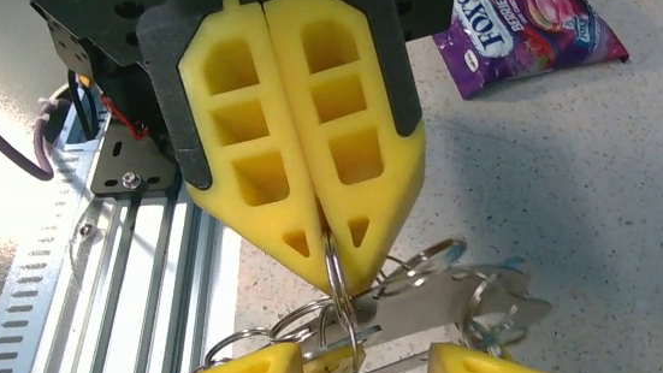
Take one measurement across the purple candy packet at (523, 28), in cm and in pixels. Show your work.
Physical span ≈ 15.1 cm
Edges: (440, 49), (595, 12)
Apparent span = √((595 − 440)² + (49 − 12)²) = 159 px
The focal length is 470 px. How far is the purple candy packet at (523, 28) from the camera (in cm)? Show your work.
Depth = focal length × physical span ÷ apparent span = 470 × 15.1 ÷ 159 = 44.6 cm
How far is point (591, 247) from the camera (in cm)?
34.7
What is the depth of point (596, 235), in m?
0.35
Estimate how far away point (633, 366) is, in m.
0.30
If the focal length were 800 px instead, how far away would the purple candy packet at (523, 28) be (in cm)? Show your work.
Depth = focal length × physical span ÷ apparent span = 800 × 15.1 ÷ 159 = 76.0 cm
